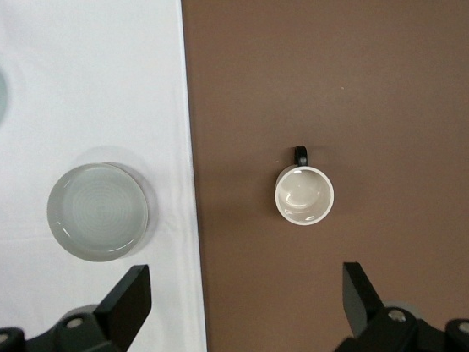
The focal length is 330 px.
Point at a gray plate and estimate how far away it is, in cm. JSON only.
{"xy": [98, 212], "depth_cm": 60.5}
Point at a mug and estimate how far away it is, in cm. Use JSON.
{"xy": [304, 195], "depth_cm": 60.6}
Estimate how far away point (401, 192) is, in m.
0.609
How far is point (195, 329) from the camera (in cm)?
62.6
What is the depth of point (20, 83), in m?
0.593
